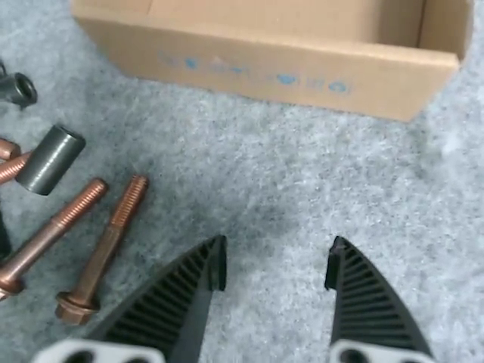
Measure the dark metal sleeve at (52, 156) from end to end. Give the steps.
True size ≈ 3.5 cm
Edges: (28, 189), (71, 132)
Size in the image = √((71 − 28)² + (189 − 132)²) = 71 px
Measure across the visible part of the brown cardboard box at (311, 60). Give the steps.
True size ≈ 15.3 cm
Edges: (110, 60), (461, 60)
Size in the image = 461 − 110 = 351 px
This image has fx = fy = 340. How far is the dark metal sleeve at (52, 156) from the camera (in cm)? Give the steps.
Distance = focal length × true size / size in the image = 340 × 3.5 / 71 = 16.8 cm
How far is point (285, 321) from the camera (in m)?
0.155
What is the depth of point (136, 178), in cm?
17.0
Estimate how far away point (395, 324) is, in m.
0.083
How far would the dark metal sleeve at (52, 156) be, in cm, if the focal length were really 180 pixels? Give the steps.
Distance = focal length × true size / size in the image = 180 × 3.5 / 71 = 8.9 cm
